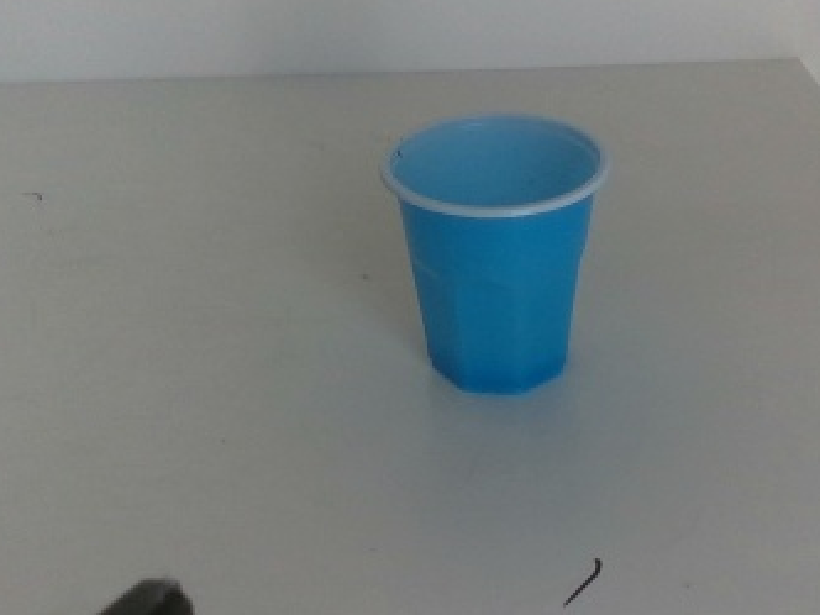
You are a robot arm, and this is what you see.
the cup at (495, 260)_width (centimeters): 5.8
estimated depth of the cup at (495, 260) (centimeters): 33.9
